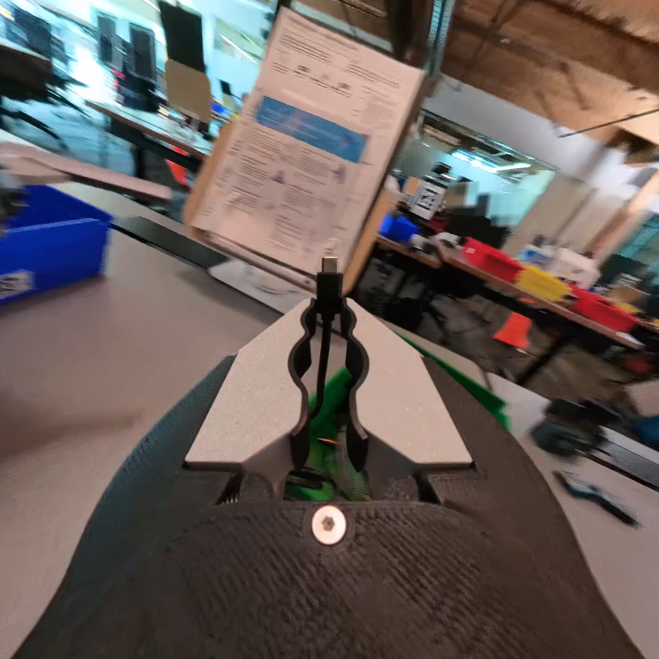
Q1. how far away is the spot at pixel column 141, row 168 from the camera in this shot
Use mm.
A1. 2219 millimetres

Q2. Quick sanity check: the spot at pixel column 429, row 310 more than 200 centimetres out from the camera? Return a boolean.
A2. True

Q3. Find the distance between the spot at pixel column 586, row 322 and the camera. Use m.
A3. 1.618 metres

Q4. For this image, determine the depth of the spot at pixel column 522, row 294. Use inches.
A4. 64.0 inches

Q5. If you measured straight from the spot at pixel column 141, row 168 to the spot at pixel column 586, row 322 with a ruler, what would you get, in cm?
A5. 323.3 centimetres

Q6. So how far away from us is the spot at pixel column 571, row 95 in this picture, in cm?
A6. 481.8 centimetres

